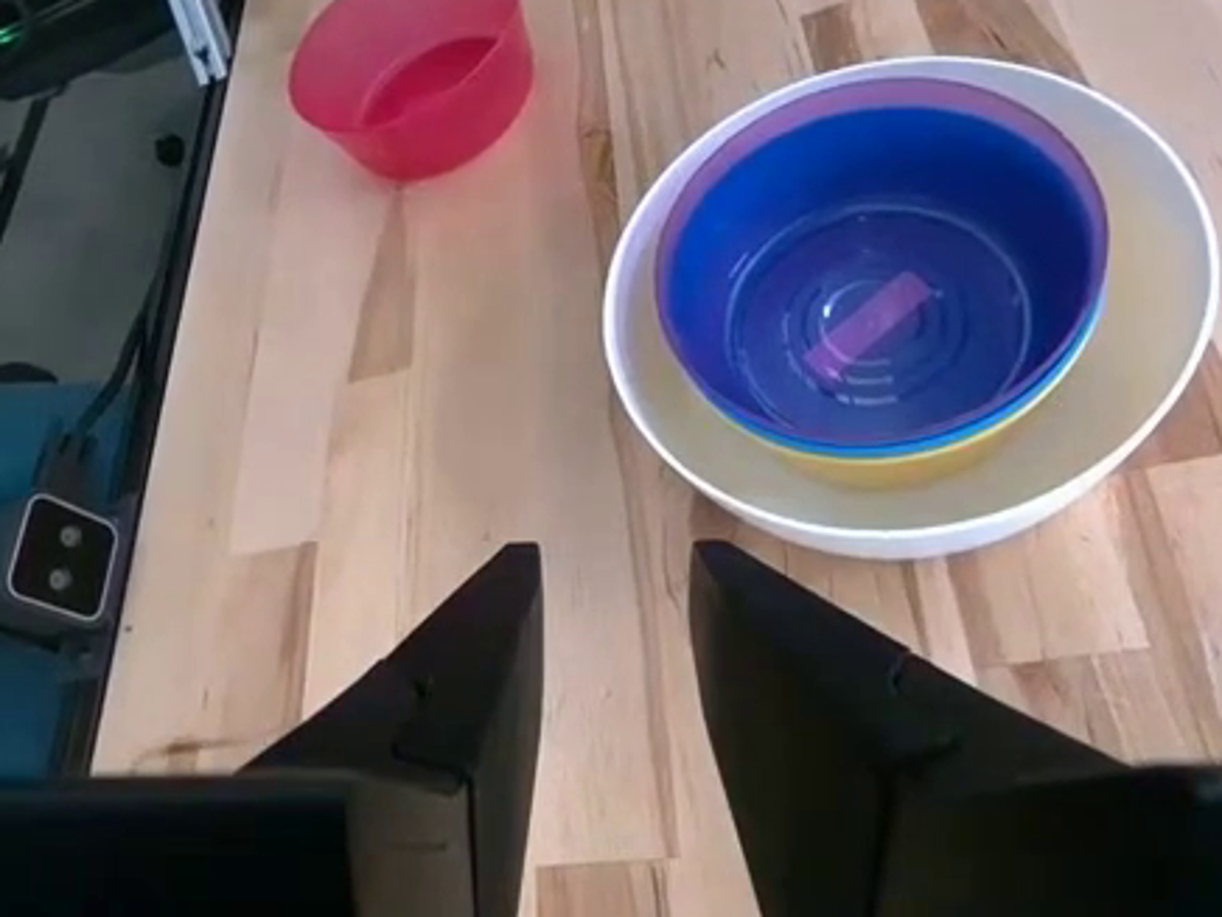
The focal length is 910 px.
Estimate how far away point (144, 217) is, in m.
2.096
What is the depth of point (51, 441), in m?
0.395
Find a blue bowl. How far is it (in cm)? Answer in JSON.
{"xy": [777, 250], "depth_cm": 29.5}
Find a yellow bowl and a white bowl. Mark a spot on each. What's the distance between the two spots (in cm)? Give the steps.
Yellow bowl: at (945, 455), depth ≈ 22.0 cm
White bowl: at (1167, 335), depth ≈ 21.6 cm
Gap across the image ≈ 5.9 cm
Depth gap = 22.0 - 21.6 = 0.4 cm
Distance = √(gap across the image² + depth gap²) = √(5.9² + 0.4²) = 5.9 cm
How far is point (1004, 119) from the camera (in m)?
0.259
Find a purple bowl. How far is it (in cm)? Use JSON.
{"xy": [945, 105], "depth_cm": 26.8}
